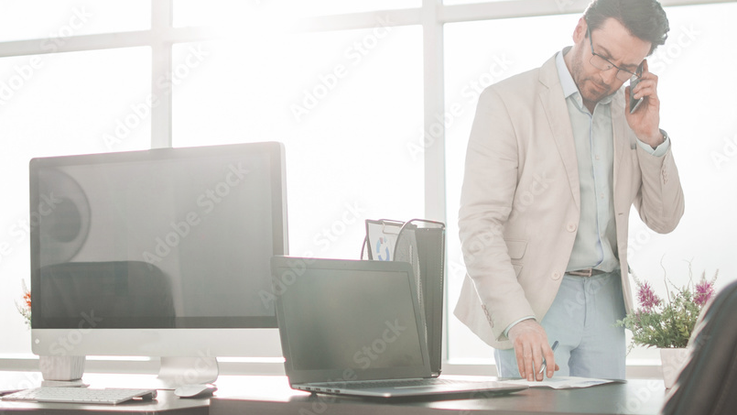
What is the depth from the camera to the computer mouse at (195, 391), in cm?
156.4
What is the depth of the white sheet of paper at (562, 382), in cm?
160.1
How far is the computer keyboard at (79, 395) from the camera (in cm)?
154.5
